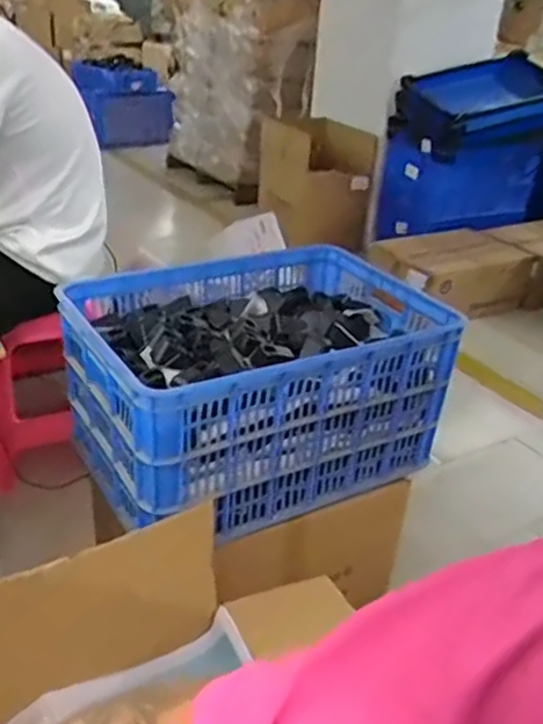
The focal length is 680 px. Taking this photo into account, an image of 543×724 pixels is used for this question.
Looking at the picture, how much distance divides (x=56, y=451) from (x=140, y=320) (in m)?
0.642

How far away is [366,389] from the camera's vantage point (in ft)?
3.452

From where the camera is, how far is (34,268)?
58.40 inches

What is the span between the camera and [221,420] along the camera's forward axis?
92.9 centimetres

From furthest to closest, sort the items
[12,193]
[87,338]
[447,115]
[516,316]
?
[447,115], [516,316], [12,193], [87,338]

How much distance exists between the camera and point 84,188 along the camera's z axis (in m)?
1.488

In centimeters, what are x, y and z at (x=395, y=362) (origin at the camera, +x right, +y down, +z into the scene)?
(19.2, 0.1, 105.6)

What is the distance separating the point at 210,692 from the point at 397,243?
2357mm

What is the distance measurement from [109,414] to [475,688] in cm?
83.0

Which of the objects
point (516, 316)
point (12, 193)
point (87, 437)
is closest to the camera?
point (87, 437)

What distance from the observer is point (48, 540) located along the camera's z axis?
63.32 inches

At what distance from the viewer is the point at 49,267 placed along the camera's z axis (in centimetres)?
147.9

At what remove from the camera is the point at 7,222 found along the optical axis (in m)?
1.425

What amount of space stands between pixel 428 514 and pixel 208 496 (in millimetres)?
860

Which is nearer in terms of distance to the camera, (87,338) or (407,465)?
(87,338)

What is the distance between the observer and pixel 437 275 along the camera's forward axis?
2.661 meters

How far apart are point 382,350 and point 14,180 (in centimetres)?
86.1

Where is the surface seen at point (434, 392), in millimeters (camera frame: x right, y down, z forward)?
(274, 52, 1143)

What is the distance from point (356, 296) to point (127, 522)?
2.008 feet

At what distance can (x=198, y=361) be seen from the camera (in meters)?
1.026

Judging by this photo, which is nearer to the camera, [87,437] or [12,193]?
[87,437]

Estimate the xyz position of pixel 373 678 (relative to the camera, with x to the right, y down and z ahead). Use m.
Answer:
(0.040, 0.123, 0.261)

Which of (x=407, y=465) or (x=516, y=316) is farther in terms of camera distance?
(x=516, y=316)
